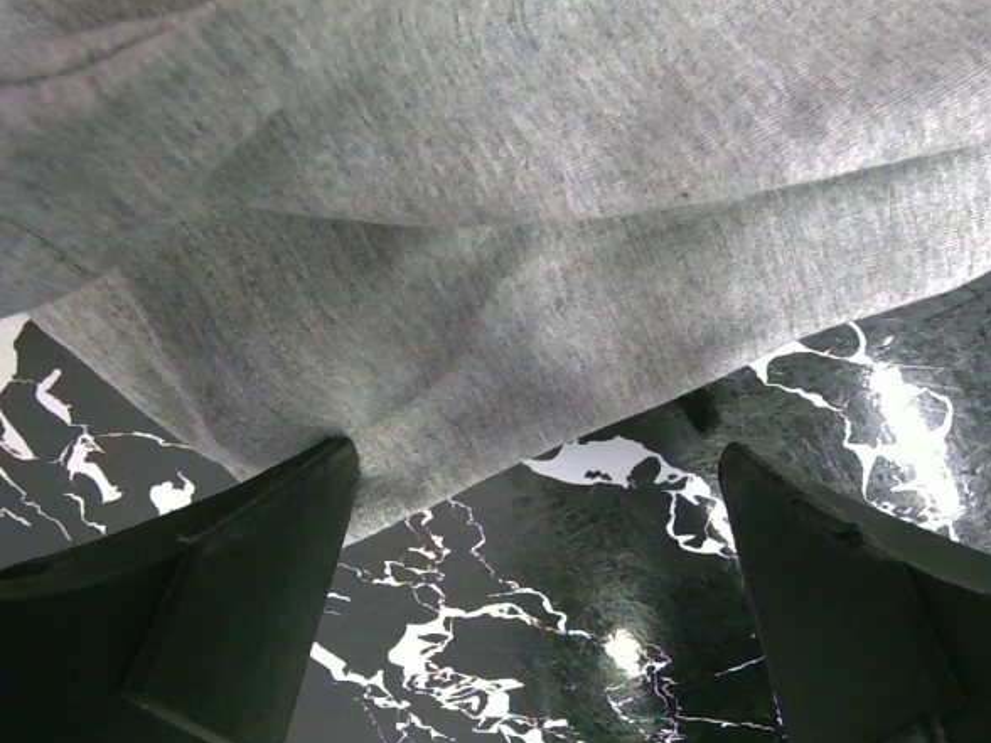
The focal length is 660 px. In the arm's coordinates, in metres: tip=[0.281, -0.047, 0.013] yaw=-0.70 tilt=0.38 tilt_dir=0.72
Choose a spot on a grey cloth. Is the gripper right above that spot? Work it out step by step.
Grey cloth: pixel (447, 216)
Spot straight below the gripper: (533, 463)
Error right in the image ≈ -0.016 m
Error up in the image ≈ 0.057 m
Image right, in the arm's axes = (cos(yaw), sin(yaw)) = (cos(-0.70), sin(-0.70)) = (0.765, -0.644)
Image up, in the arm's axes = (-sin(yaw), cos(yaw)) = (0.644, 0.765)
Move = error right × image right + error up × image up = -0.016 × (0.765, -0.644) + 0.057 × (0.644, 0.765) = (0.024, 0.054) m
New position = tip + move = (0.281, -0.047) + (0.024, 0.054) = (0.305, 0.007) m
Length of the move = √(0.024² + 0.054²) = 0.059 m
Lined up (within 0.02 m)? 0.059 ≥ 0.02, so no
